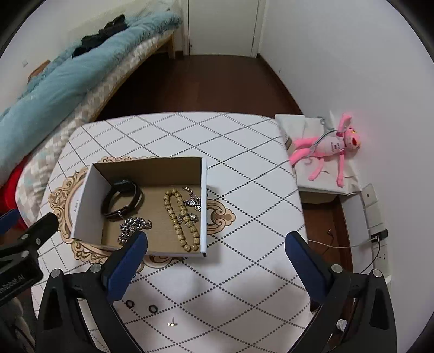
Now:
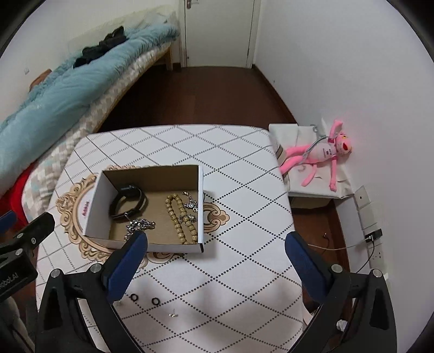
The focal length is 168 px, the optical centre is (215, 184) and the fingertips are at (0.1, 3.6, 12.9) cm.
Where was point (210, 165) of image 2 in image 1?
[214, 157]
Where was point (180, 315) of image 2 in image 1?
[179, 324]
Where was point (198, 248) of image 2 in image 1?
[200, 252]
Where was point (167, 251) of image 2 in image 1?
[165, 255]
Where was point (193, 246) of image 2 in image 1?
[195, 249]
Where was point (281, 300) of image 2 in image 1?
[288, 308]
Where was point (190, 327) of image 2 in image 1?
[190, 336]
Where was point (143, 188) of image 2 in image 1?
[139, 183]
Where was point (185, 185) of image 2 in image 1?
[186, 179]
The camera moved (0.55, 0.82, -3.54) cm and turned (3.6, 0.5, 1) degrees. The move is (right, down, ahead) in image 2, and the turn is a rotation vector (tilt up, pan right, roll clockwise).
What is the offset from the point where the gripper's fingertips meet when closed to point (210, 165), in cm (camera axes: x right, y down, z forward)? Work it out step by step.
In image 1: (214, 157)
Lens distortion: small
With the camera's turn undone = (214, 157) rotated by (-3.6, -0.5, -1) degrees = (212, 168)
Shift in y = 168 - 165 = 3 px, too small to triangulate
Estimated depth ~ 34.0 cm
Right of the camera = (x - centre x) * depth / focal length = (210 - 215) * 34.0 / 168 = -1.0 cm
Down from the camera = (y - centre y) * depth / focal length = (165 - 184) * 34.0 / 168 = -3.8 cm
Offset = (right, down, depth) - fingertips = (-1.0, -3.8, 34.0) - (0.1, 3.6, 12.9) = (-1.1, -7.4, 21.1) cm
Between the fingers? no
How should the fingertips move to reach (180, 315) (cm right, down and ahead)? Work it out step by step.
In image 1: (179, 324)
Lens distortion: too large to triangulate
Estimated depth ~ 19.0 cm
Right of the camera ~ -5.3 cm
Down from the camera ~ 19.7 cm
Offset = (right, down, depth) - fingertips = (-5.3, 19.7, 19.0) - (0.1, 3.6, 12.9) = (-5.4, 16.1, 6.1) cm
Between the fingers? no
